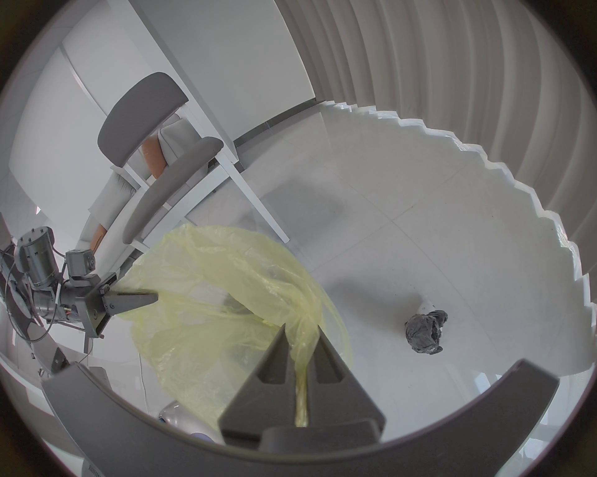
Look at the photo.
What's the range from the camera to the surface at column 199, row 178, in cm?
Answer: 35.9 centimeters.
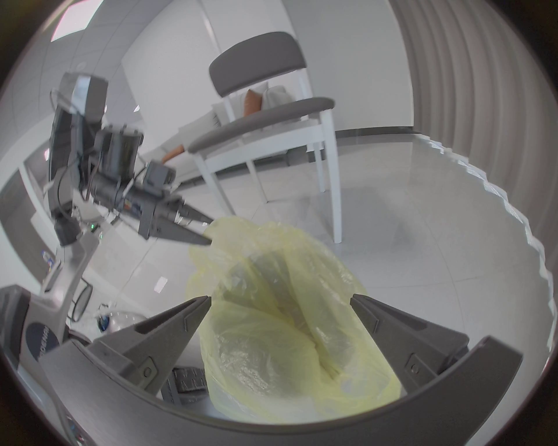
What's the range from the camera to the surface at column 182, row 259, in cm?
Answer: 69.4 centimeters.
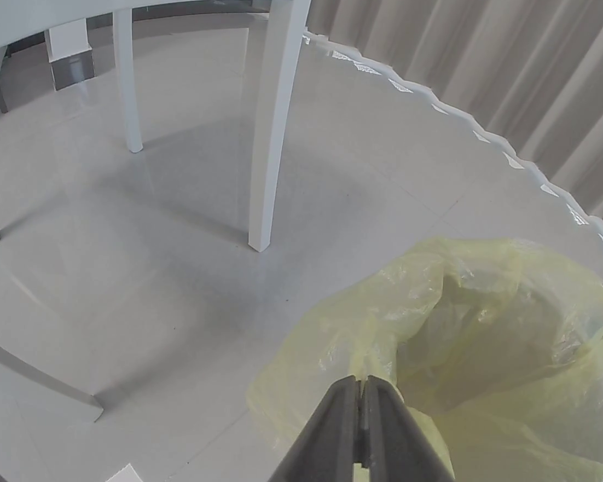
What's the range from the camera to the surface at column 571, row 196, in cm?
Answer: 85.5 centimeters.
